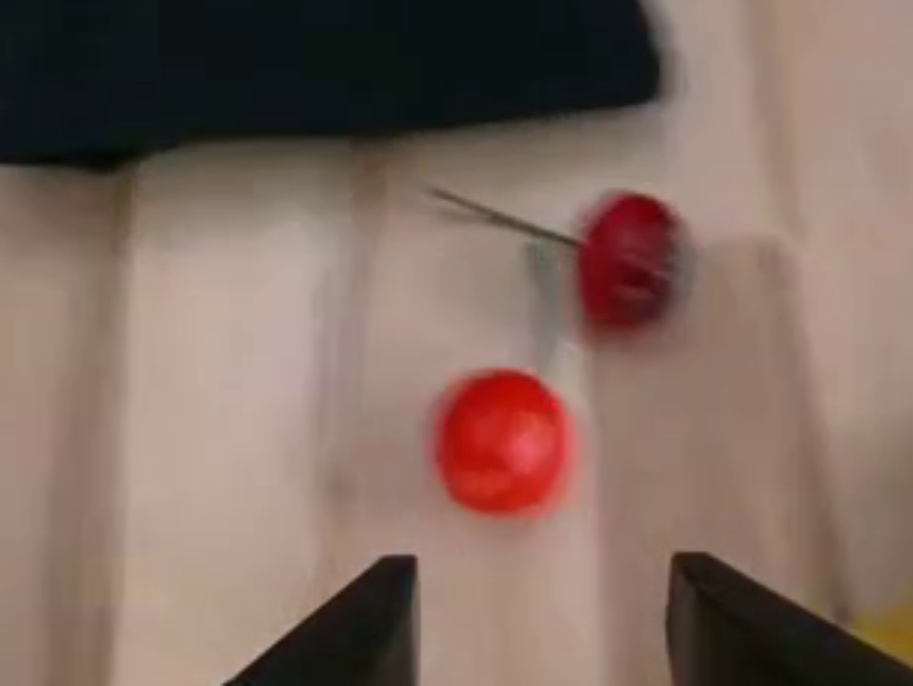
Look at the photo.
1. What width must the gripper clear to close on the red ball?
1.0 inches
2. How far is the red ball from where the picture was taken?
6.4 inches
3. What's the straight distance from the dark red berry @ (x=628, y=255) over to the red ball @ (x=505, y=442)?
1.5 inches
